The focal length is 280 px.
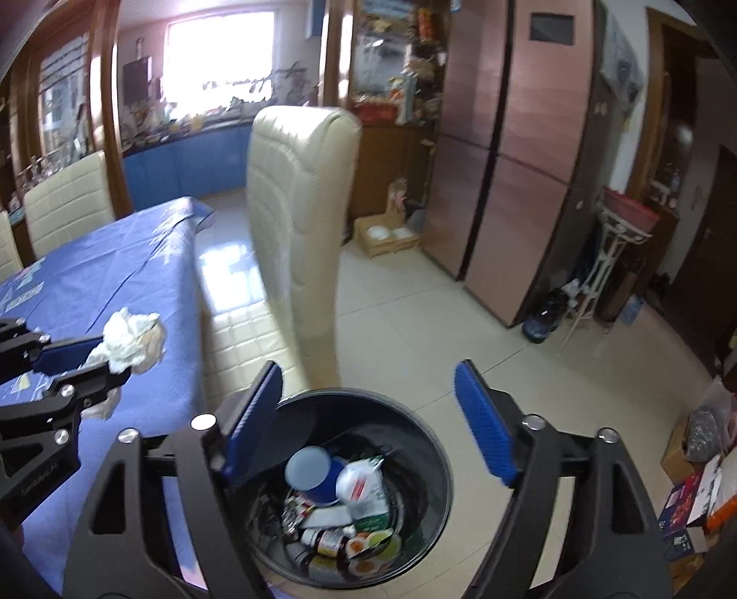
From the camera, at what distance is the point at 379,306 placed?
4.836ft

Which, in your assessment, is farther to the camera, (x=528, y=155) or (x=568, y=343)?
(x=568, y=343)

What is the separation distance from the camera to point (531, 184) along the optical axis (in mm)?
1011

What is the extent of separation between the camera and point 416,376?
115.3 centimetres

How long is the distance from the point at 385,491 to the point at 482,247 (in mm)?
1305

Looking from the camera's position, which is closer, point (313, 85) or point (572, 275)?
point (572, 275)

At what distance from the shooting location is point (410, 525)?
330mm

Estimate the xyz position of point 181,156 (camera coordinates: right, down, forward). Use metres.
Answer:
(-1.966, -1.476, 2.268)

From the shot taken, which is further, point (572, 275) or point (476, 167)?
point (572, 275)

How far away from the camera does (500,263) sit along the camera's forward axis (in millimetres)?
1312

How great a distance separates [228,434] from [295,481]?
0.335 m

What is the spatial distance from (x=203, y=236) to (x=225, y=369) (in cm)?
190.0

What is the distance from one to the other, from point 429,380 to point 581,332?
1090 mm

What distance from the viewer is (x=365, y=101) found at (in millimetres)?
1401

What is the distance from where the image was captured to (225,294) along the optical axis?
1.528 metres

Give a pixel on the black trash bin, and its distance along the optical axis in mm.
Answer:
(429,443), 267 mm

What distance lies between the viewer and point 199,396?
244 millimetres

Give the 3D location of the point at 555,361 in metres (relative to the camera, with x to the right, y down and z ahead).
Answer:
(0.975, 0.338, 1.218)
